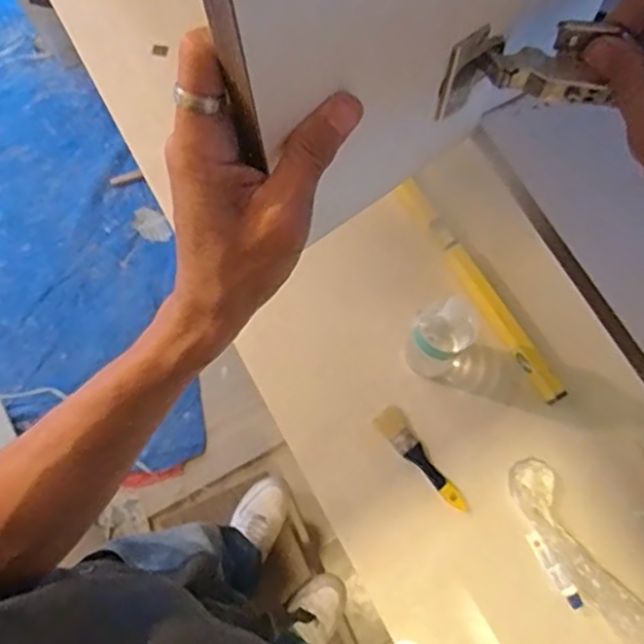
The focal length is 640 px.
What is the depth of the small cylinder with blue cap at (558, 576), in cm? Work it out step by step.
Edges: (531, 532), (581, 609)
Physical size ~ 13.0 cm
Size in pixels = sqrt((581 - 531)**2 + (609 - 532)**2) = 92 px
Distance = focal length * physical size / size in pixels = 640 * 13.0 / 92 = 90.4 cm
